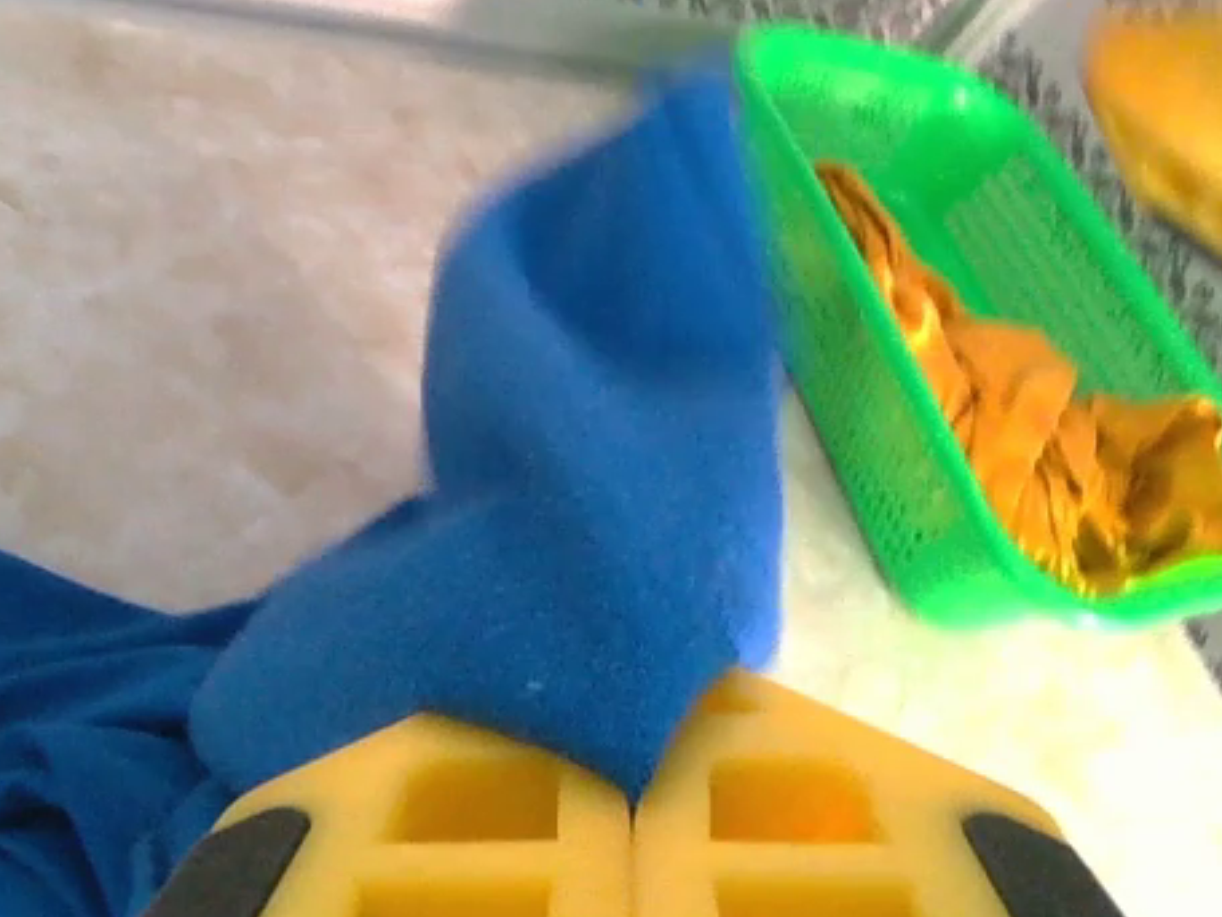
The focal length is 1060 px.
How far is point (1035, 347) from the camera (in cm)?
60.8
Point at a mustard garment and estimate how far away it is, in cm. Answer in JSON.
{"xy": [1110, 489], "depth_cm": 59.0}
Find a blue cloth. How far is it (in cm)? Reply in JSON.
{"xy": [14, 744], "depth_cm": 27.4}
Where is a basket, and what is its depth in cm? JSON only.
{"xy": [974, 180], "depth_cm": 73.0}
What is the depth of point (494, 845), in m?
0.061
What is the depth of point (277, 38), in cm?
55.5
